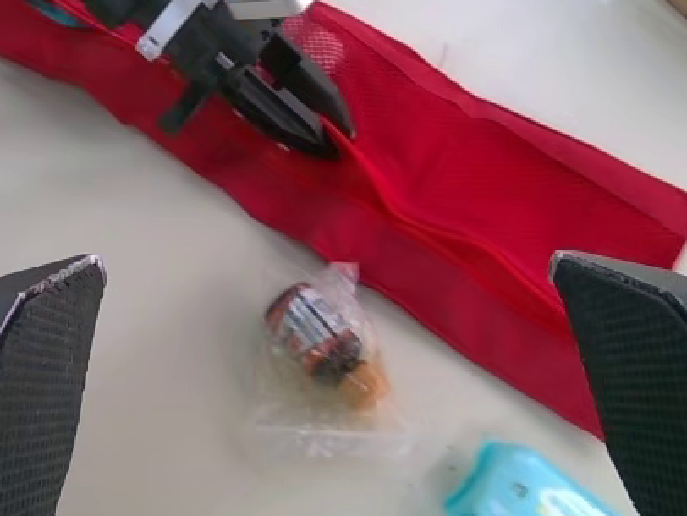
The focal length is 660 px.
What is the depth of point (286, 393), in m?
0.297
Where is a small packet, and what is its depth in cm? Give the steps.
Position in the image: (320, 396)
Endpoints: (284, 292), (336, 455)
Apparent span = sqrt((336 - 284)**2 + (455 - 292)**2) = 171 px
Physical span ~ 7.6 cm
Distance from the camera = focal length * physical span / apparent span = 660 * 7.6 / 171 = 29.3 cm
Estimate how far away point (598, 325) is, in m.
0.089
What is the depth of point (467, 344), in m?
0.319
